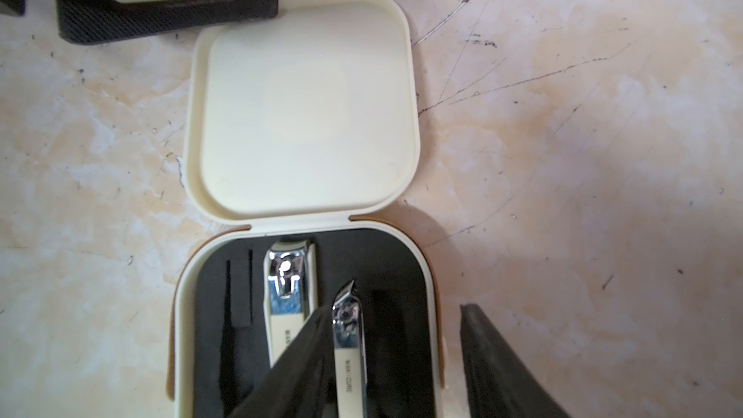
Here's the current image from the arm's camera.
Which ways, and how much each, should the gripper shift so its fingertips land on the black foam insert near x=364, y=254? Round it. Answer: Relative to the jaws and in their own frame, the black foam insert near x=364, y=254 is 0.01 m left, 0.00 m up and 0.03 m forward.
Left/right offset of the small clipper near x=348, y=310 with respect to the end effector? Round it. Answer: Compared with the fingertips, the small clipper near x=348, y=310 sits off to the side by 0.02 m left.
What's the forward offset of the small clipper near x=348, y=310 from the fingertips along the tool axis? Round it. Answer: In the gripper's forward direction, the gap from the tips to the small clipper near x=348, y=310 measures 0.02 m.
